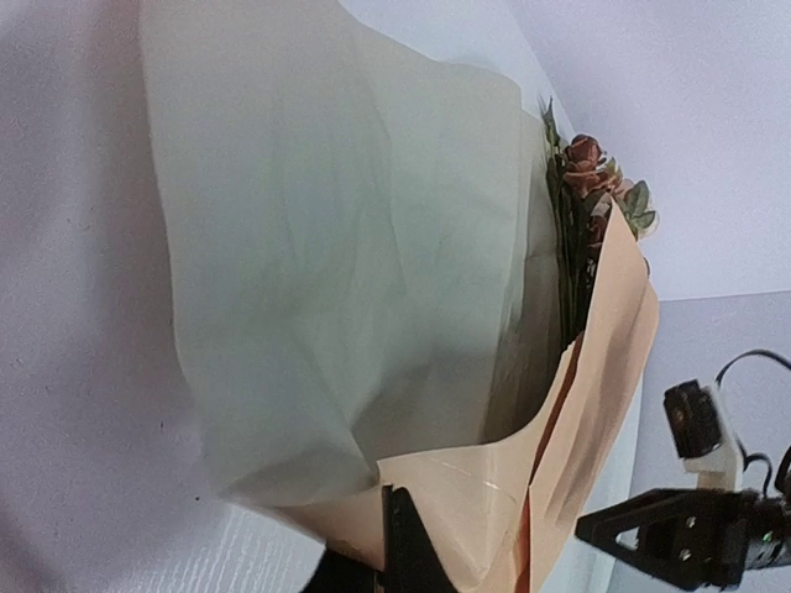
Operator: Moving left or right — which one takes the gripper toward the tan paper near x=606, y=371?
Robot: Right.
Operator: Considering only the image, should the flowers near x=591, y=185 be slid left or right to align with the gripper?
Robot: Left.
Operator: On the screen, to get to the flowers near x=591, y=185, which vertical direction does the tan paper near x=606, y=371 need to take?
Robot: Up.
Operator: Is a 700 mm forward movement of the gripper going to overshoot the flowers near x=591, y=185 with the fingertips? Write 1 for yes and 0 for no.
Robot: 1
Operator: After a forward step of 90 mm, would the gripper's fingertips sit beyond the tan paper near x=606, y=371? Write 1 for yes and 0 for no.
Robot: 0
